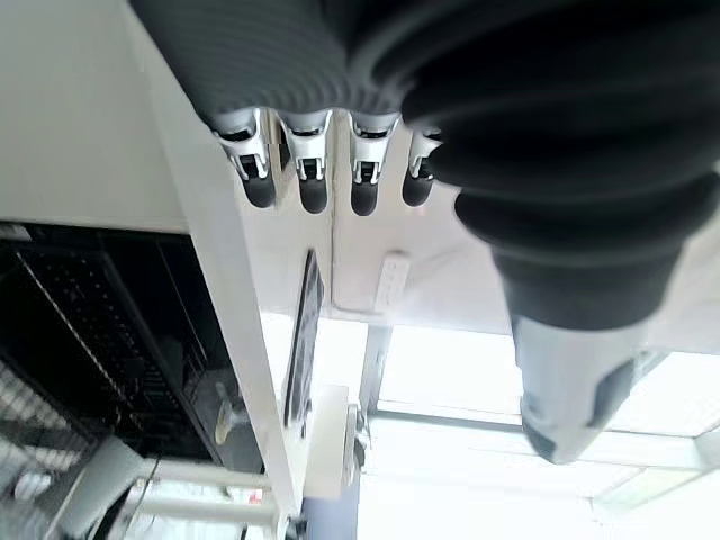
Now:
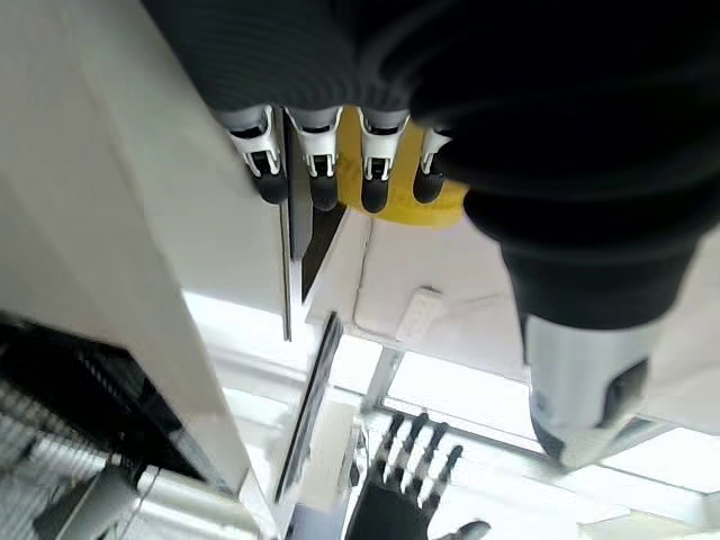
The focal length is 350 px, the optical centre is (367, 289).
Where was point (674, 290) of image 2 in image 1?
on the gripper
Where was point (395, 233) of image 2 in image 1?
hidden
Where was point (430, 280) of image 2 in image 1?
[397, 241]
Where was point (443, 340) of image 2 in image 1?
[420, 306]
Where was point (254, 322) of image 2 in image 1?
hidden
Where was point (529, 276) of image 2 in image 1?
on the gripper
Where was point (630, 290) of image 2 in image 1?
on the gripper
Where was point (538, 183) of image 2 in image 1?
on the gripper
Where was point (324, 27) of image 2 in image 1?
on the gripper
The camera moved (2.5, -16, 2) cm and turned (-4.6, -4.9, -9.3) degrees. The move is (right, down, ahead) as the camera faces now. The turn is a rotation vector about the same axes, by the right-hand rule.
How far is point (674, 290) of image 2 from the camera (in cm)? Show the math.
In image 1: it moves with the camera, so can't triangulate
Depth by eye ≈ 7.3 cm
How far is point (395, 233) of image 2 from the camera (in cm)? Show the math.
In image 1: hidden, so can't triangulate
Depth by eye ≈ 81.2 cm
